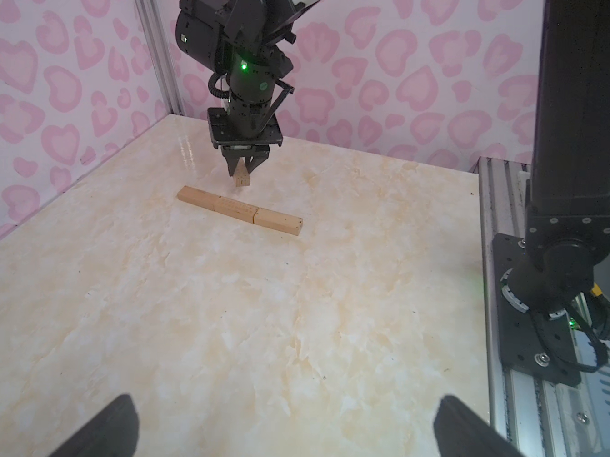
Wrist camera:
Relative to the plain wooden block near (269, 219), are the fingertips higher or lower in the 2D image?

lower

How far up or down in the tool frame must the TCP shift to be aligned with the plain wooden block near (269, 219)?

0.107 m down

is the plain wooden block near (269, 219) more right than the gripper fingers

no

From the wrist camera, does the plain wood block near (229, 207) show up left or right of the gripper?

left

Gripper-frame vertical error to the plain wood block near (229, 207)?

0.099 m down

